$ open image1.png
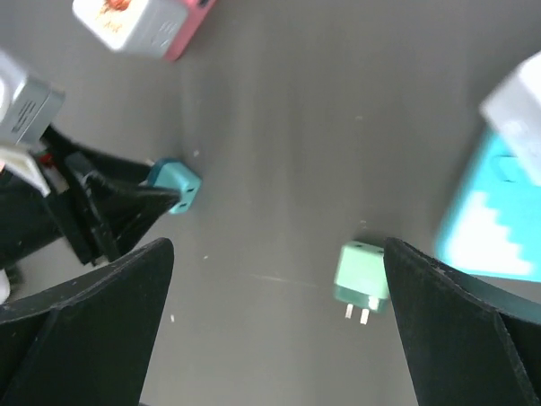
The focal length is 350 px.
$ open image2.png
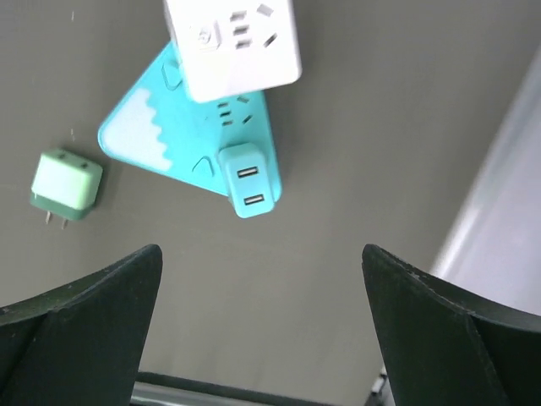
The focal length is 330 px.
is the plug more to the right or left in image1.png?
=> Right
